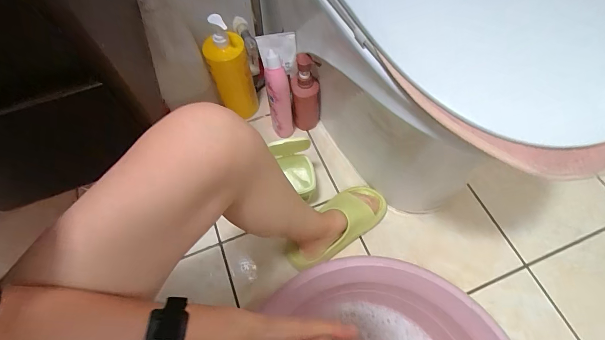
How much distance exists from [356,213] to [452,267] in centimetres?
25.0

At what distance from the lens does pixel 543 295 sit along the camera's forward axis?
0.675 meters

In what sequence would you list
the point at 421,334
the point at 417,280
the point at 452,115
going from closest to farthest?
the point at 452,115, the point at 417,280, the point at 421,334

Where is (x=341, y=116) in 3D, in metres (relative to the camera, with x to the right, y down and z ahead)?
(0.102, -0.142, 0.851)

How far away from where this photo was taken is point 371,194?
761 millimetres

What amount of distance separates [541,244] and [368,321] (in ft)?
1.453

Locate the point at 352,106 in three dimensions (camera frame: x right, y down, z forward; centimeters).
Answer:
(12.4, -15.7, 79.8)

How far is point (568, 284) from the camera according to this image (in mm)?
698

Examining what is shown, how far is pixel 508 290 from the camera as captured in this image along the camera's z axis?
69.2cm

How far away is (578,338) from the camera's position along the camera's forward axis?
0.642 meters

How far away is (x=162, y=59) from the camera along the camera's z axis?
2.415 ft

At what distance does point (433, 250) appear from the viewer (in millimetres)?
740

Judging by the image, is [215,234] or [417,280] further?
[215,234]

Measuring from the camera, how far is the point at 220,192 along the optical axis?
325mm

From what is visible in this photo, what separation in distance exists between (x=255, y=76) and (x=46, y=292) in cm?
74.7

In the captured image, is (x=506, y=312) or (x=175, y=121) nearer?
(x=175, y=121)

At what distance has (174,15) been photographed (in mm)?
716

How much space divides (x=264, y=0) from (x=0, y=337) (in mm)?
940

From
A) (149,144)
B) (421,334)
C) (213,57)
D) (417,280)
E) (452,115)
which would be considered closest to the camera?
(149,144)

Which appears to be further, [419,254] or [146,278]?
[419,254]

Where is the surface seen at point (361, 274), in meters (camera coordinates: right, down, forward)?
(0.101, 0.179, 0.547)

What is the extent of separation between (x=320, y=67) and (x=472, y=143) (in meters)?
0.427

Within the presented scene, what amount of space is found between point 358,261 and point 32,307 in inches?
16.74
